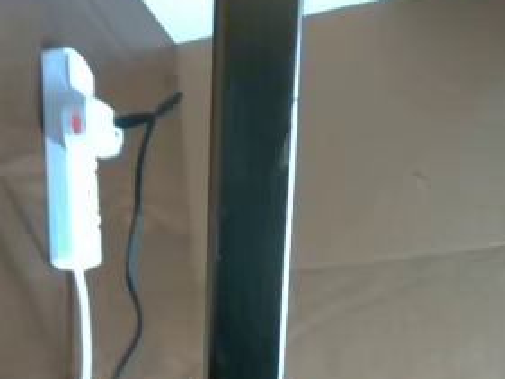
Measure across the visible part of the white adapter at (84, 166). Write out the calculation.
Real size ~ 20.1 cm
Edges: (78, 55), (90, 266)
Apparent size = sqrt((90 - 78)**2 + (266 - 55)**2) = 211 px
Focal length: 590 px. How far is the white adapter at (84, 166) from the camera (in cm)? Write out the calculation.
Depth = focal length * real size / apparent size = 590 * 20.1 / 211 = 56.2 cm
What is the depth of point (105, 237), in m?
0.63
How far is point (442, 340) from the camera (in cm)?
82.2
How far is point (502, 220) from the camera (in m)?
0.82
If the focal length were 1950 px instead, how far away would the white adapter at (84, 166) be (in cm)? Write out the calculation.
Depth = focal length * real size / apparent size = 1950 * 20.1 / 211 = 185.8 cm
